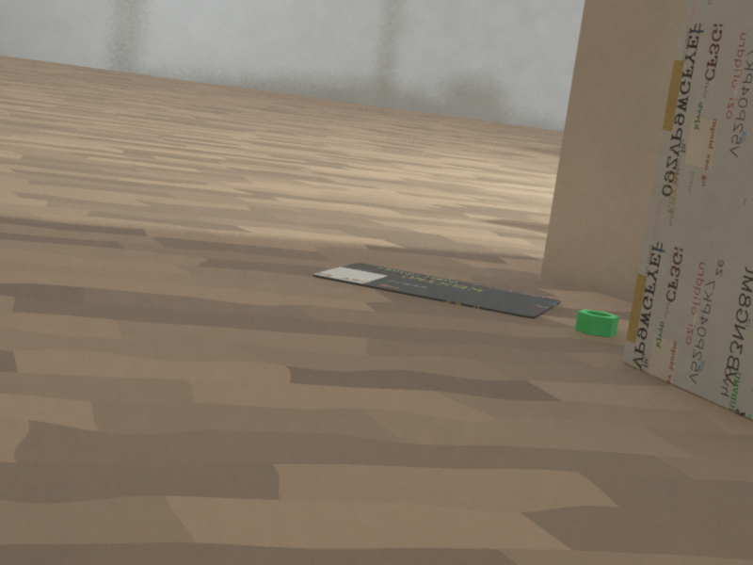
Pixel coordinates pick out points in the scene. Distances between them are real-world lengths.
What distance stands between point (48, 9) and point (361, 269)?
2955 mm

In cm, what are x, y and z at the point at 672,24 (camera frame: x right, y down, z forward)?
(12.0, -10.4, 54.9)

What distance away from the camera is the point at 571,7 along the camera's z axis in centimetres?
376.6

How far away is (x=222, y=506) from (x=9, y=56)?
3.237m

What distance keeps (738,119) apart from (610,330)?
0.360 feet

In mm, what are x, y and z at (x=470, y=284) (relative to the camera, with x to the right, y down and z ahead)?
(37, 1, 542)

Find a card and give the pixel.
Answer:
(440, 289)

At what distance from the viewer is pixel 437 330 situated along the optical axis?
1.424ft

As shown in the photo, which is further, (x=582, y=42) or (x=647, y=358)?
(x=582, y=42)

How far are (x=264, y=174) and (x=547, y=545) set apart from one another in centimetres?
71.4

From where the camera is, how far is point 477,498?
0.262 meters

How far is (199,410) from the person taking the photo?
297mm

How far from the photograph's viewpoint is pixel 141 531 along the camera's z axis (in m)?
0.218

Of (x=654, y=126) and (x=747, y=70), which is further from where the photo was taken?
(x=654, y=126)

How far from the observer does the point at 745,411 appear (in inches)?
14.48

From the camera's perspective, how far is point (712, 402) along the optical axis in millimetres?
382

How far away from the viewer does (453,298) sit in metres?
0.499

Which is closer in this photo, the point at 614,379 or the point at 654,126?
the point at 614,379
